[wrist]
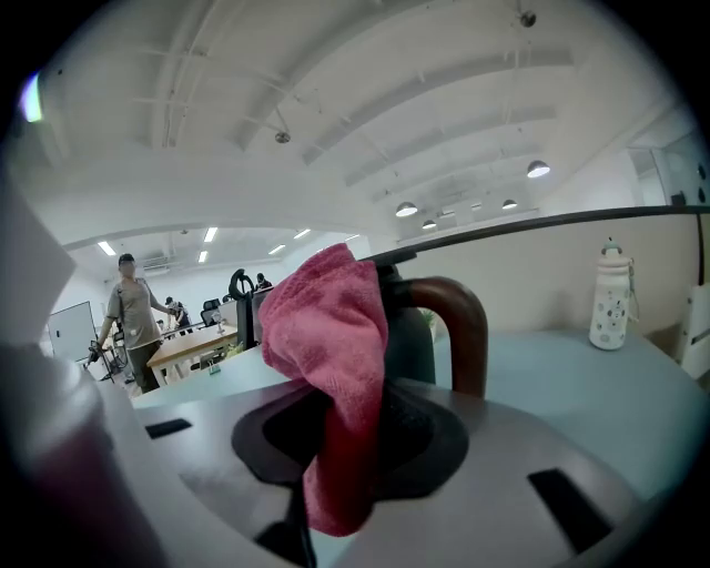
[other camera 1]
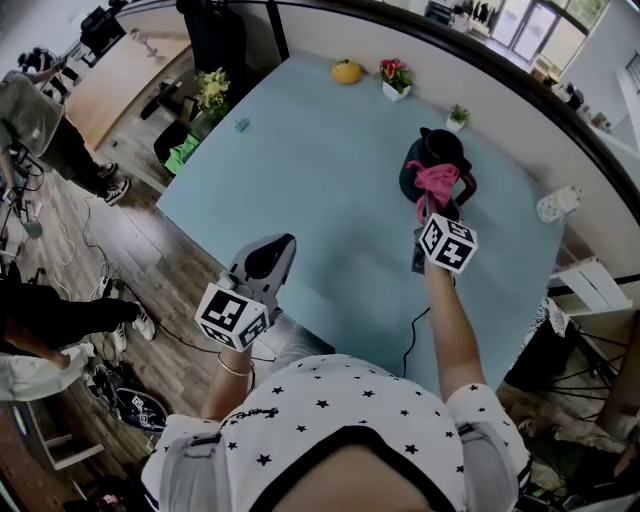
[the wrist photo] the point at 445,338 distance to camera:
0.40 metres.
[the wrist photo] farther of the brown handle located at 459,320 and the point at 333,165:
The point at 333,165.
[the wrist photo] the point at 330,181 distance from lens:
3.66 metres.
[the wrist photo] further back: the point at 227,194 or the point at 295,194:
The point at 295,194.
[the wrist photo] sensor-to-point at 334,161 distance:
3.28 metres.
